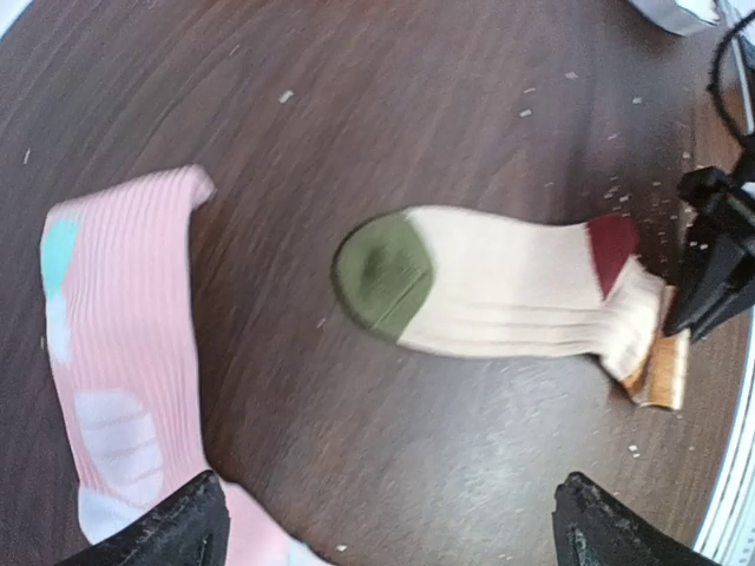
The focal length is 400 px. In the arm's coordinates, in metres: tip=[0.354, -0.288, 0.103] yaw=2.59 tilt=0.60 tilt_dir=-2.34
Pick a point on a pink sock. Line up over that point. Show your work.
Pink sock: at (122, 347)
Spot straight below the gripper: (362, 432)
Gap right in the picture: about -0.110 m
Gap up in the picture: about 0.037 m
Picture right, in the arm's axes = (cos(yaw), sin(yaw)) = (cos(2.59), sin(2.59)) = (-0.852, 0.524)
Picture up, in the arm's axes = (-sin(yaw), cos(yaw)) = (-0.524, -0.852)
Move = gap right * picture right + gap up * picture up = -0.110 * (-0.852, 0.524) + 0.037 * (-0.524, -0.852) = (0.074, -0.089) m
Goal = tip + move = (0.354, -0.288) + (0.074, -0.089) = (0.428, -0.377) m
Distance to move = sqrt(0.074^2 + (-0.089)^2) = 0.116 m
Lined up already (within 0.02 m)? 0.116 >= 0.02, so no
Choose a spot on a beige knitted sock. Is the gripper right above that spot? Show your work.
Beige knitted sock: at (444, 280)
Spot straight below the gripper: (362, 432)
Gap right in the picture: about 0.041 m
Gap up in the picture: about 0.078 m
Picture right, in the arm's axes = (cos(yaw), sin(yaw)) = (cos(2.59), sin(2.59)) = (-0.852, 0.524)
Picture up, in the arm's axes = (-sin(yaw), cos(yaw)) = (-0.524, -0.852)
Move = gap right * picture right + gap up * picture up = 0.041 * (-0.852, 0.524) + 0.078 * (-0.524, -0.852) = (-0.076, -0.045) m
Goal = tip + move = (0.354, -0.288) + (-0.076, -0.045) = (0.278, -0.333) m
Distance to move = sqrt((-0.076)^2 + (-0.045)^2) = 0.088 m
Lined up (within 0.02 m)? 0.088 >= 0.02, so no
